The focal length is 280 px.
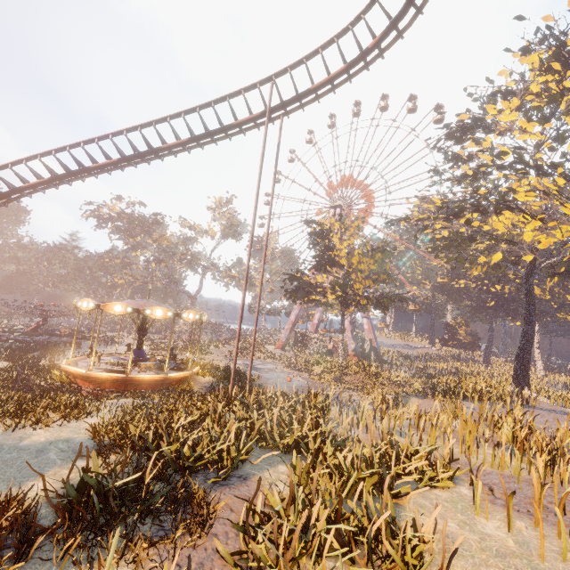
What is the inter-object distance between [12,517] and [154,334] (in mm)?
55921

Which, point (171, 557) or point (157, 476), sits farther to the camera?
point (157, 476)

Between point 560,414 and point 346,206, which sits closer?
point 560,414

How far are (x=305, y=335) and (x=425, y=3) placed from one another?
161 feet

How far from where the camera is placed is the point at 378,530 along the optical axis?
17.0 feet

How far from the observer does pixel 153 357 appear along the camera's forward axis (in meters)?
16.7

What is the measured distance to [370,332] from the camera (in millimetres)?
49406

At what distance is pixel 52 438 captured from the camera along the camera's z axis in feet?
25.5

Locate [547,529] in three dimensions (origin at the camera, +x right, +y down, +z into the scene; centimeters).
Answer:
(586, 547, 637)

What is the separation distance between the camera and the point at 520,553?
5.48m

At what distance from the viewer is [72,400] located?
10.8m

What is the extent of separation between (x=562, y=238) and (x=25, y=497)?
29647 millimetres

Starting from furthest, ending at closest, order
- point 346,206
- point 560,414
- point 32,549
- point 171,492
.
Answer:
point 346,206, point 560,414, point 171,492, point 32,549

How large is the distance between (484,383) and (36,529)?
28856mm

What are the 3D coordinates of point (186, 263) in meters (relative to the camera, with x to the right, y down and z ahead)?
(-22.77, -5.05, 65.94)

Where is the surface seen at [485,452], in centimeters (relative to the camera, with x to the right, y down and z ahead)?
(679, 567, 963)

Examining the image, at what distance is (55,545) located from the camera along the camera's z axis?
14.7ft

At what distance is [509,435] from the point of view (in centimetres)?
1112

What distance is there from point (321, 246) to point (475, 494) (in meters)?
29.7

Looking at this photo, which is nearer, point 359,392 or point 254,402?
point 254,402

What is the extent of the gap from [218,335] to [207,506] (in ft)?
203

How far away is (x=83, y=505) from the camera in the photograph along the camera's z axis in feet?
15.7

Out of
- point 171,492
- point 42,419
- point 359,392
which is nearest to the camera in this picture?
point 171,492
